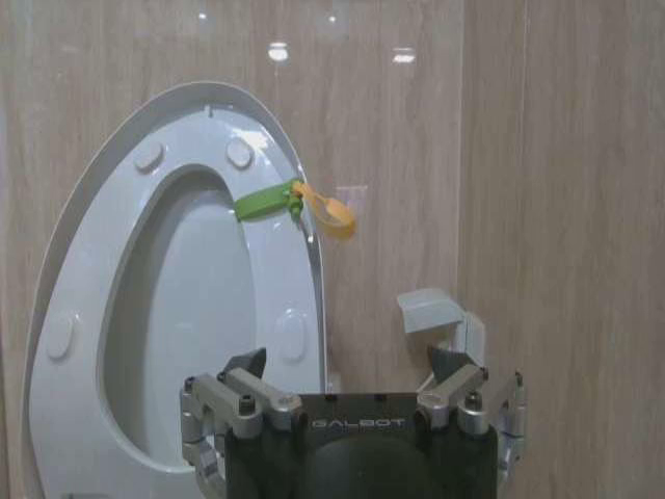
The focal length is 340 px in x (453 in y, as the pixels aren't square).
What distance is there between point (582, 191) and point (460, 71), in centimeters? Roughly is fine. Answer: 42 cm
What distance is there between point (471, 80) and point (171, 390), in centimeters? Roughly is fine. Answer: 68 cm
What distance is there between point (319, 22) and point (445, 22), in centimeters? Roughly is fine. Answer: 27 cm
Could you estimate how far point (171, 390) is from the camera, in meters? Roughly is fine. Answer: 0.47 m
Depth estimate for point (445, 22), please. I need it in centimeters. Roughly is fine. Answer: 71 cm
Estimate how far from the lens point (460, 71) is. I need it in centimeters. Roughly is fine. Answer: 71 cm
